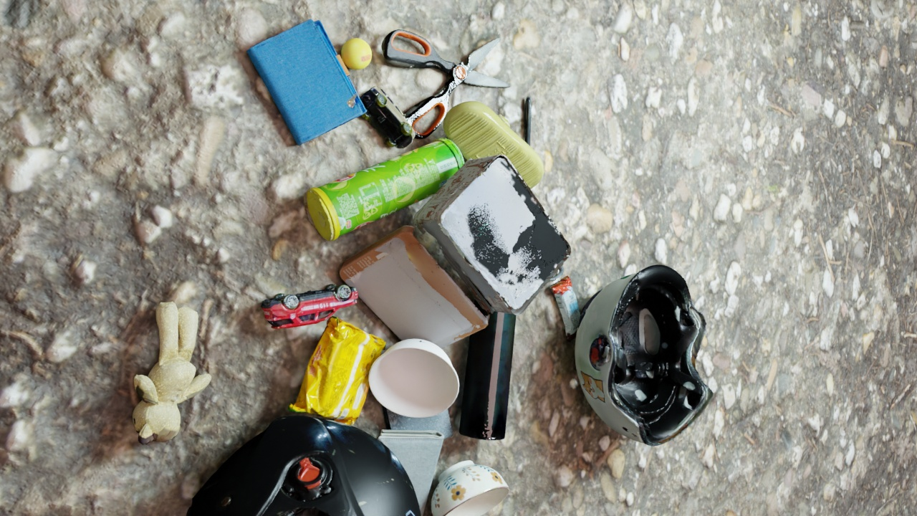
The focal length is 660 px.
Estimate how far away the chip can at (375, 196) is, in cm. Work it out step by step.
Edge pixels: (310, 219), (460, 150)
Real size across the line of sight ≈ 22.0 cm
Size in the image = √((460 - 310)² + (219 - 150)²) = 165 px
Depth = focal length × real size / size in the image = 660 × 22.0 / 165 = 88.0 cm
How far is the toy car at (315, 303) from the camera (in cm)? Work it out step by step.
Edge pixels: (263, 314), (358, 297)
Real size across the line of sight ≈ 12.2 cm
Size in the image = √((358 - 263)² + (314 - 297)²) = 97 px
Depth = focal length × real size / size in the image = 660 × 12.2 / 97 = 83.0 cm
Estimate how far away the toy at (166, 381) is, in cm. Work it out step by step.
Edge pixels: (190, 308), (147, 444)
Real size across the line of sight ≈ 16.1 cm
Size in the image = √((190 - 147)² + (444 - 308)²) = 143 px
Depth = focal length × real size / size in the image = 660 × 16.1 / 143 = 74.3 cm
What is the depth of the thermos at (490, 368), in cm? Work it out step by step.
Edge pixels: (493, 312), (481, 439)
Real size across the line of sight ≈ 18.8 cm
Size in the image = √((493 - 481)² + (439 - 312)²) = 128 px
Depth = focal length × real size / size in the image = 660 × 18.8 / 128 = 96.9 cm
